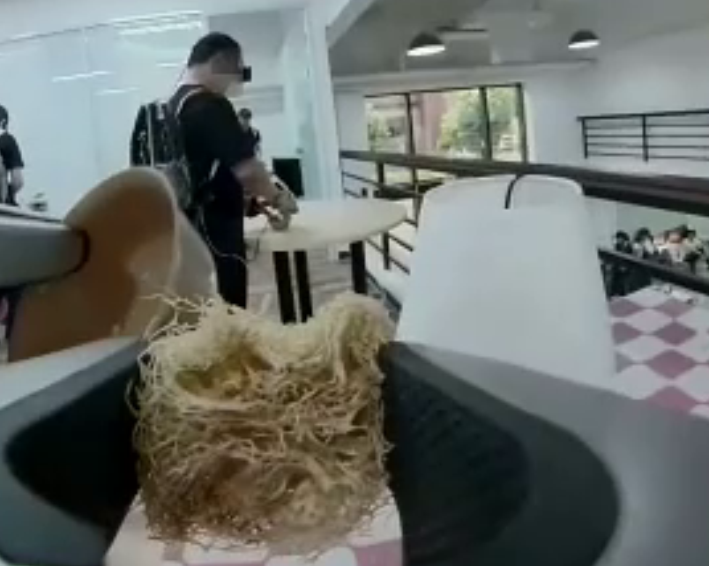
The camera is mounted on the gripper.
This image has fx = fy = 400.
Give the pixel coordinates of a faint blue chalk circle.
No faint blue chalk circle in view

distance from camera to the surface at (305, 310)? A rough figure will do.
About 2.5m

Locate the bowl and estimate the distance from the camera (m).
(112, 260), 0.2m

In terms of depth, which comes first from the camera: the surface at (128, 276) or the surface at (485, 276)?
The surface at (128, 276)

